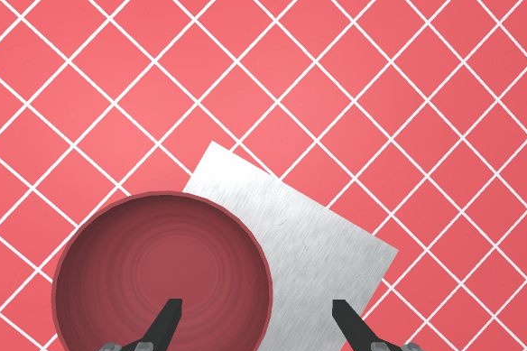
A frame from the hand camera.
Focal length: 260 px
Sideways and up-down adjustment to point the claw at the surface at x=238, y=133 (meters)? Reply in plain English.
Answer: Just 0.014 m to the left and 0.121 m up.
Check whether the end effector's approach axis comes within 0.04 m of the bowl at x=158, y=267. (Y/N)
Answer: N
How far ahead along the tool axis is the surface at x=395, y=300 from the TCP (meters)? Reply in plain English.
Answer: It's 0.092 m.
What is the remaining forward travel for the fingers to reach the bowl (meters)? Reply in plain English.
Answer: Around 0.077 m to go.
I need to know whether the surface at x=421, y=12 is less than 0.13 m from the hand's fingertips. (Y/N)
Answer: N
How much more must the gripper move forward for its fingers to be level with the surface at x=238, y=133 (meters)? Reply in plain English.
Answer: 0.084 m along the approach axis.
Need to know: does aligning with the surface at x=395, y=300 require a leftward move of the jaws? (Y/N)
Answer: N
